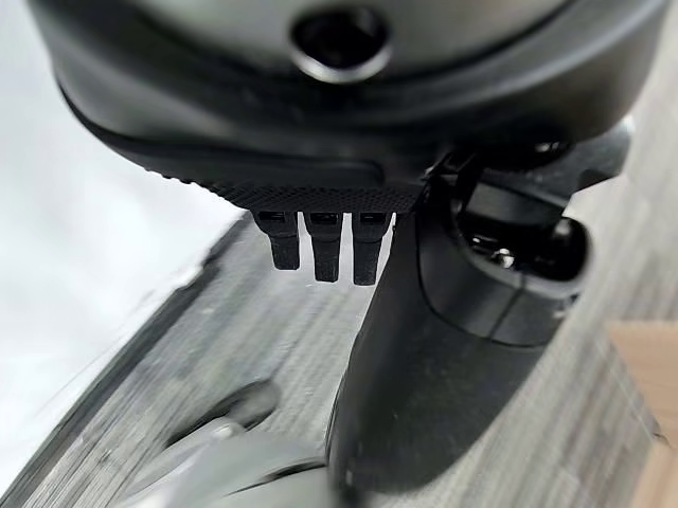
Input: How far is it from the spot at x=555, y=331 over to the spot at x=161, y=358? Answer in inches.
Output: 23.1 in.
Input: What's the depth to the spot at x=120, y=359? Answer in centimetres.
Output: 46.4 cm.
